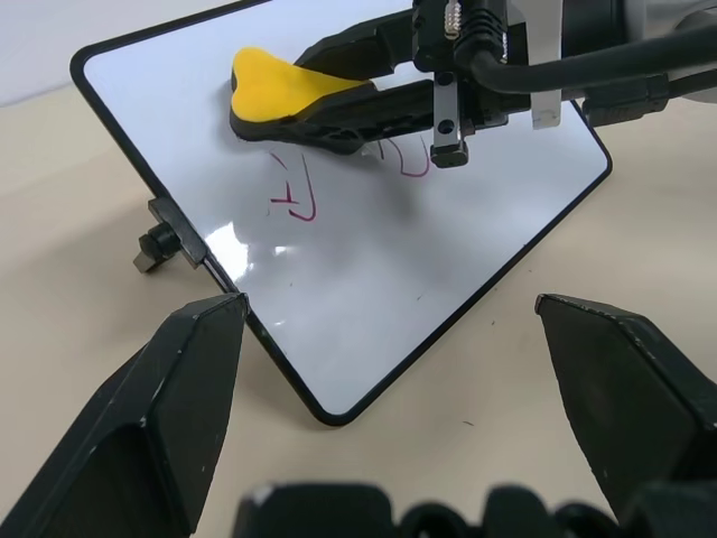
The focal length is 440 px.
### Estimate the camera's range to the purplish drawing at (x=409, y=163). Answer in a sentence.
In this image, the depth of the purplish drawing at (x=409, y=163) is roughly 24.0 centimetres.

### Point (x=219, y=176) and point (x=379, y=192): which is further from the camera? Answer in a sentence.
In terms of distance to the camera, between point (x=219, y=176) and point (x=379, y=192) the larger belongs to point (x=379, y=192).

### depth of point (x=124, y=400)
Answer in a sentence.
The estimated depth of point (x=124, y=400) from the camera is 6.0 centimetres.

### How far back from the lens is point (x=317, y=349)? Answer in a sentence.
In camera coordinates, point (x=317, y=349) has a depth of 19.9 centimetres.

